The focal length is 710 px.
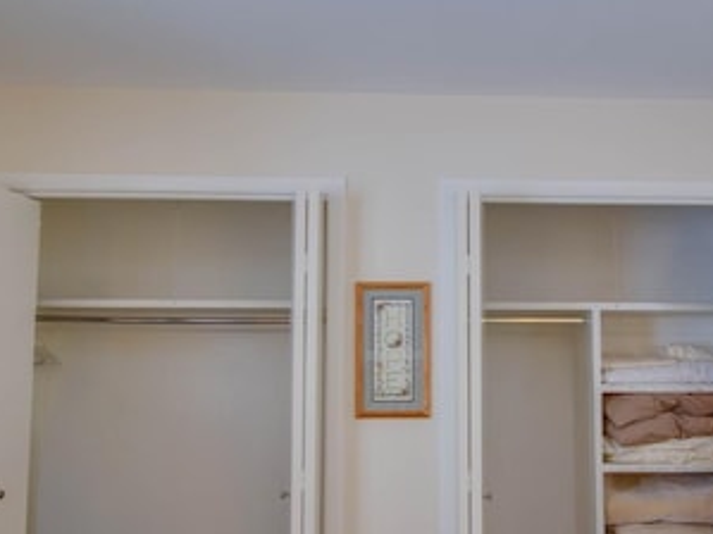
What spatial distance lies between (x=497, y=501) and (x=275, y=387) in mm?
1146

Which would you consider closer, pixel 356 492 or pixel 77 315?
pixel 356 492

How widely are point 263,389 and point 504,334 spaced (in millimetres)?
1135

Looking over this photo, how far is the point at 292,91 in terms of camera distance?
2718 mm

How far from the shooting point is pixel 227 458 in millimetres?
3241

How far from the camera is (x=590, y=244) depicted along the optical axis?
3305 millimetres

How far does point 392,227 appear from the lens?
2641mm

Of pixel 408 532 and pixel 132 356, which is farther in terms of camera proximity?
pixel 132 356

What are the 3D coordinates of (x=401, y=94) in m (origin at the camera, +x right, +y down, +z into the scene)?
(0.18, -0.63, 2.71)

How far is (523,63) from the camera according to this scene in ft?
7.89

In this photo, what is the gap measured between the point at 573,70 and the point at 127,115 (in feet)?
5.24

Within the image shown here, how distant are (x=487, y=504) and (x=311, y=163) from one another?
172 cm

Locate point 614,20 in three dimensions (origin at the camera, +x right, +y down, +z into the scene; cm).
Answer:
(76, -71, 212)

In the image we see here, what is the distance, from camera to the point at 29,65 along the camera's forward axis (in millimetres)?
2576

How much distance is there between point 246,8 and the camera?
214cm

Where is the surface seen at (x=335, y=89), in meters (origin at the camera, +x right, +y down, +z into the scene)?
(-0.07, -0.64, 2.69)

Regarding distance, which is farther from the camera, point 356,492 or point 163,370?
point 163,370

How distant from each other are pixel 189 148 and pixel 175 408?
1245 mm

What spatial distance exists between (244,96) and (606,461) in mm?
2031

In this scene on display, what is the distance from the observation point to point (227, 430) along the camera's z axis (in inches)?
128

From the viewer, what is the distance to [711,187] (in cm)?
259
